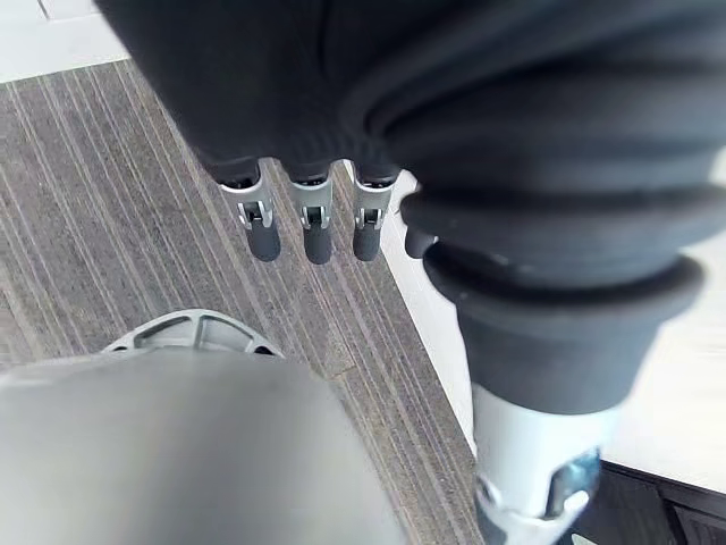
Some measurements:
Question: Where along the depth axis is the surface at (403, 283), counting from the camera, in centimeters? Return JSON.
Answer: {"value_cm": 64.6}

Question: Give an estimate of the distance between the surface at (644, 385) and the surface at (403, 283). Use centimeters. Return JSON.
Answer: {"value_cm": 39.3}

Question: Which one is closer to the lens, the surface at (353, 378) or the surface at (440, 136), in this image? Return JSON.
Answer: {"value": "surface at (440, 136)"}

Question: Which one is deeper in the image, the surface at (83, 523) or the surface at (644, 385)? Return JSON.
Answer: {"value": "surface at (644, 385)"}

Question: Please compute the straight-line distance between the surface at (83, 523) and the surface at (188, 115). Use centimeters. Return JSON.
Answer: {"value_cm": 11.9}

Question: If you measured straight from the surface at (353, 378) to the surface at (440, 136) with a ruler, what would you get, in centimeters? Return JSON.
Answer: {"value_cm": 60.1}

Question: Depth check: is the surface at (446, 325) in front of the surface at (188, 115) from the camera's point of view? Return JSON.
Answer: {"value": false}

